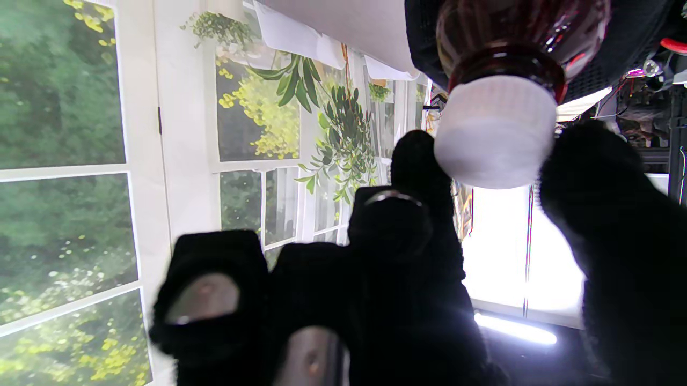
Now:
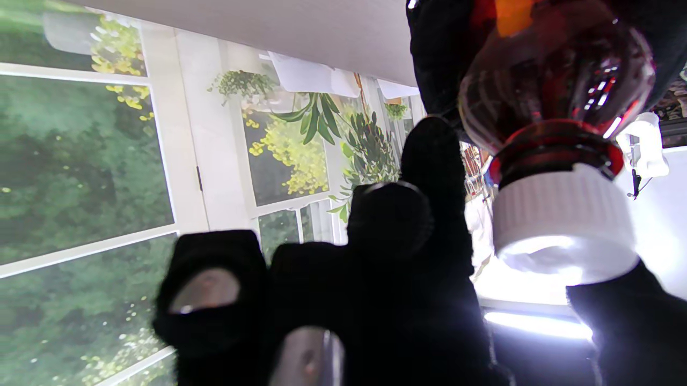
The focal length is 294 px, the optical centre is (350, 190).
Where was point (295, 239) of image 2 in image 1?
[257, 202]
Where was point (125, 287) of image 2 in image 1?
[62, 222]
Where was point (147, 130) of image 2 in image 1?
[106, 57]
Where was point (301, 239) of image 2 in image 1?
[264, 203]
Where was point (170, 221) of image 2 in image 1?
[122, 160]
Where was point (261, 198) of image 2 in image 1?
[226, 153]
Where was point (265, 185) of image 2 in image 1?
[232, 140]
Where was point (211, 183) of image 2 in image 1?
[173, 127]
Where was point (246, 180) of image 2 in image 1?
[211, 132]
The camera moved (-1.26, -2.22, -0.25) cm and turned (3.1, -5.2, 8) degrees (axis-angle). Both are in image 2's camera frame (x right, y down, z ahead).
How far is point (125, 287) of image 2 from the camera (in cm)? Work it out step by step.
Same point in image 1: (62, 222)
Lens distortion: small
Corrected for the turn = (62, 222) rotated by (-3.1, 5.2, -8) degrees = (115, 270)
Disparity in y = 270 - 287 = -17 px
Pixels from centre = 270 - 190 = 80 px
Depth = (focal length * move down - pixels from centre * move ahead) / disparity = (294 * (-2.22) - 80 * (-0.25)) / (-17) = (-652.68 - (-20)) / (-17) = -632.68 / (-17) = 37.2 cm
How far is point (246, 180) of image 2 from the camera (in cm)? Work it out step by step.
Same point in image 1: (211, 132)
Lens distortion: small
Corrected for the turn = (211, 132) rotated by (-3.1, 5.2, -8) degrees = (238, 167)
Disparity in y = 167 - 180 = -13 px
Pixels from centre = 167 - 190 = -23 px
Depth = (focal length * move down - pixels from centre * move ahead) / disparity = (294 * (-2.22) - (-23) * (-0.25)) / (-13) = (-652.68 - 5.75) / (-13) = -658.43 / (-13) = 50.6 cm
